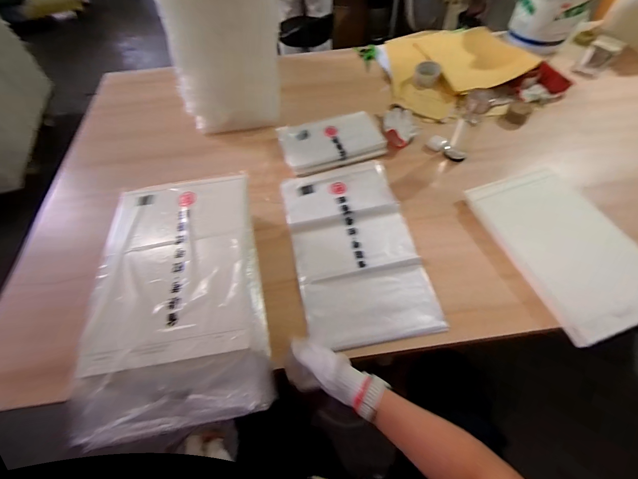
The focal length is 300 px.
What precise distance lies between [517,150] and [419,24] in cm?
88.3

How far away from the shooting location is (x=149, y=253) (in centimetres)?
54.8

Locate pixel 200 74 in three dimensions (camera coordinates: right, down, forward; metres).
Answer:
(-0.350, -0.488, 0.878)

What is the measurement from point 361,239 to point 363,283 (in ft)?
0.385

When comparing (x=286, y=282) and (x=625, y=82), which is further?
(x=625, y=82)

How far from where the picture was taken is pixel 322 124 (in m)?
0.964

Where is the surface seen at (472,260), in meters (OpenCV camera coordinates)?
(0.360, 0.050, 0.697)

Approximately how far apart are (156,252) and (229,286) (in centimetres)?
16.0

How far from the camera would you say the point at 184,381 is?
45.3 centimetres

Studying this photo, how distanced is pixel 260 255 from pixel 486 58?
3.604 feet

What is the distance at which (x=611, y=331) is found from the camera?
565mm

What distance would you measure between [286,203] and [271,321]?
31.8cm

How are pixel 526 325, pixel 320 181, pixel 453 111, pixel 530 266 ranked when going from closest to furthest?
1. pixel 526 325
2. pixel 530 266
3. pixel 320 181
4. pixel 453 111

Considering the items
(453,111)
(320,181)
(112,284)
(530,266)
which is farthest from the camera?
(453,111)

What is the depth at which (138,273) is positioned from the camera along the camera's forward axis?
20.62 inches

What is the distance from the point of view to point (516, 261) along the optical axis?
706 millimetres

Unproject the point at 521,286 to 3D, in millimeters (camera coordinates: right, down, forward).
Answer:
(461, 106, 675)

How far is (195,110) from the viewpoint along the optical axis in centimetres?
96.6

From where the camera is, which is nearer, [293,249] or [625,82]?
[293,249]

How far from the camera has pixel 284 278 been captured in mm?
693

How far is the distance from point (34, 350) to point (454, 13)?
6.225 ft

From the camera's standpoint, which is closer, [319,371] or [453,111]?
[319,371]

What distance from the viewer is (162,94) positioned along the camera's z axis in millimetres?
1318
